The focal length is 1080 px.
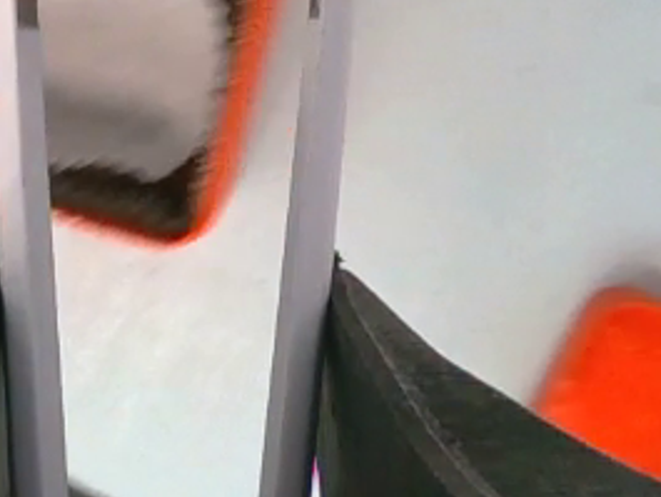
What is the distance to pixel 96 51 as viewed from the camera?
0.340 metres

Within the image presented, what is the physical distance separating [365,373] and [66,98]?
260 millimetres

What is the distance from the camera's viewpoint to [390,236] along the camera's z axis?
0.362m

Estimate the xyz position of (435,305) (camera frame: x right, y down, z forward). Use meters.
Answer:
(0.033, 0.018, 0.368)

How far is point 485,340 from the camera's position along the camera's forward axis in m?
0.370

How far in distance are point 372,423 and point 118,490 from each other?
30.6cm

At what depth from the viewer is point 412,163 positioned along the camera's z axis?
356 mm

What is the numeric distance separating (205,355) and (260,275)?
0.035 m

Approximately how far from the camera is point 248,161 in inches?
14.07

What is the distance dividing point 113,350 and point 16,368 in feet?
0.818

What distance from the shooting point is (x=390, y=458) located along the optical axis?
96 millimetres

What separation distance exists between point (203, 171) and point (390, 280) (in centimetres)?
8.0

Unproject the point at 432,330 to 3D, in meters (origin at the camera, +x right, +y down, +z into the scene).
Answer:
(0.032, 0.027, 0.370)

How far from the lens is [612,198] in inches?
14.07

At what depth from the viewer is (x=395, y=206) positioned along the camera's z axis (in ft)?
1.181

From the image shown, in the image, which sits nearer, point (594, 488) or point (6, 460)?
point (594, 488)

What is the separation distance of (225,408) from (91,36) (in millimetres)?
137

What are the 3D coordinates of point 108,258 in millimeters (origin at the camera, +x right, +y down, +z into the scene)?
(-77, 3, 367)

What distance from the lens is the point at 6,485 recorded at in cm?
12.3
